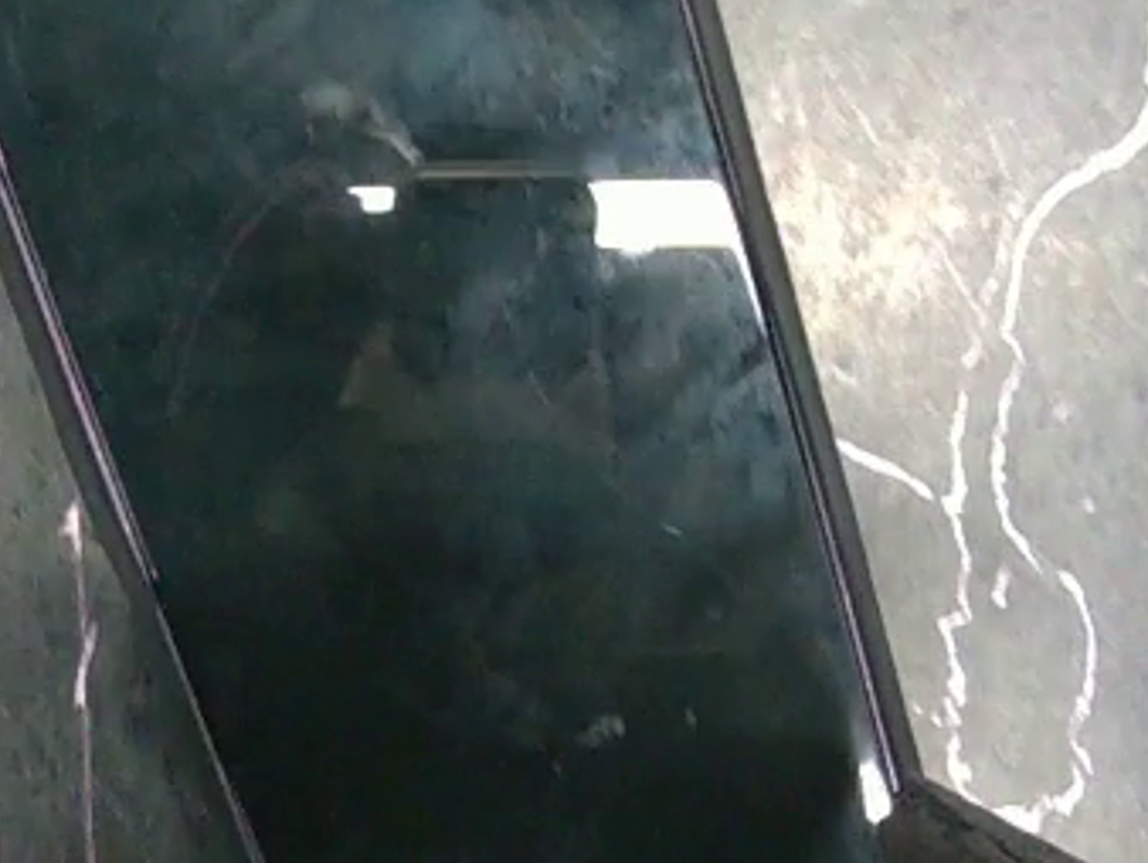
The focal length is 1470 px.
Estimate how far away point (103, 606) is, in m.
0.166
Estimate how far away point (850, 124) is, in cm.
15.5
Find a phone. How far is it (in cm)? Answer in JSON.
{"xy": [344, 96], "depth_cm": 14.3}
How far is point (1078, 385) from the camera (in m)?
0.161
